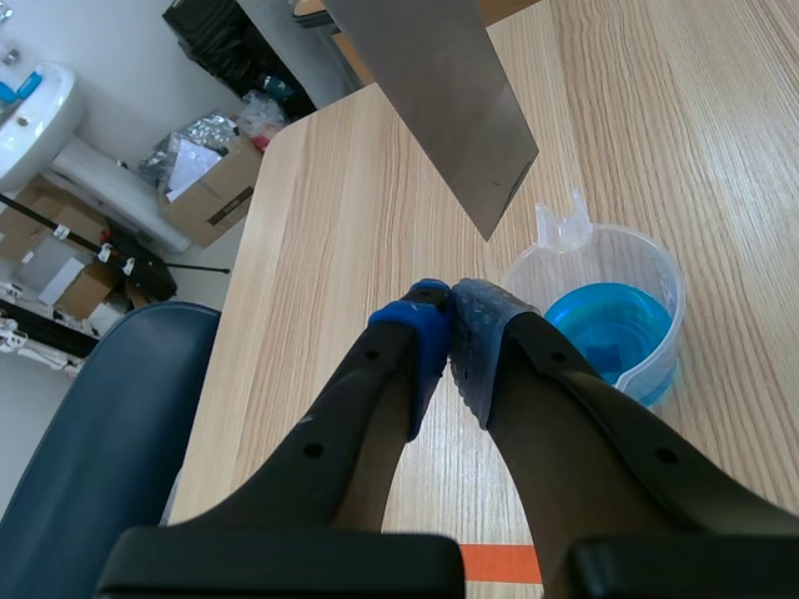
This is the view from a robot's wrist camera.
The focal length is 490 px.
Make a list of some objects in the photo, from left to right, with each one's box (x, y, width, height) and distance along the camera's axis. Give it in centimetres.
1. white pedestal sink: [0, 62, 191, 190]; 167.1 cm
2. dark blue chair: [0, 302, 220, 297]; 49.4 cm
3. cardboard box: [0, 176, 109, 86]; 187.6 cm
4. cardboard box: [39, 257, 83, 62]; 191.0 cm
5. clear plastic bag: [137, 112, 100, 80]; 204.5 cm
6. cardboard box: [161, 137, 101, 110]; 205.6 cm
7. clear plastic bag: [236, 91, 54, 60]; 203.9 cm
8. clear plastic measuring cup: [504, 193, 181, 213]; 29.2 cm

